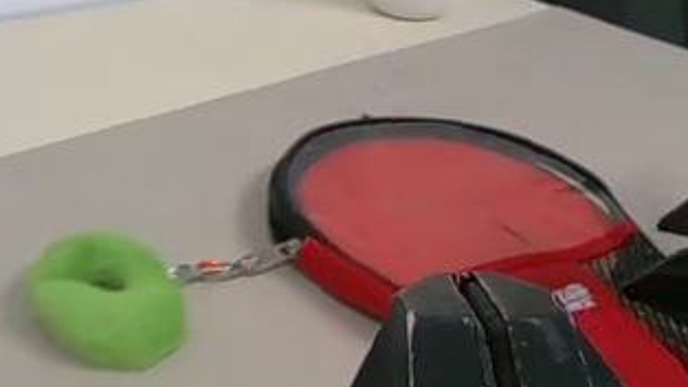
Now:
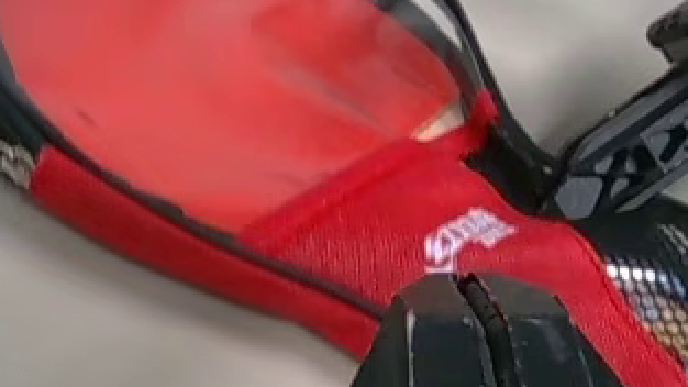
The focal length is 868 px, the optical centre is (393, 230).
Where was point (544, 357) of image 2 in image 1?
on the gripper
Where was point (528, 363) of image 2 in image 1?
on the gripper
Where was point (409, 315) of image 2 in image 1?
on the gripper
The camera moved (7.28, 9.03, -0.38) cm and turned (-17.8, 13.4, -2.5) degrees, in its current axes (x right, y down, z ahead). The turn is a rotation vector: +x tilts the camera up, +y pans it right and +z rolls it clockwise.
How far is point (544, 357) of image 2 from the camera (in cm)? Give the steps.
Match in image 1: it moves with the camera, so can't triangulate
Estimated depth ≈ 7.4 cm
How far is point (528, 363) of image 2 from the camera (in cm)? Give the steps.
Match in image 1: it moves with the camera, so can't triangulate
Estimated depth ≈ 7.3 cm
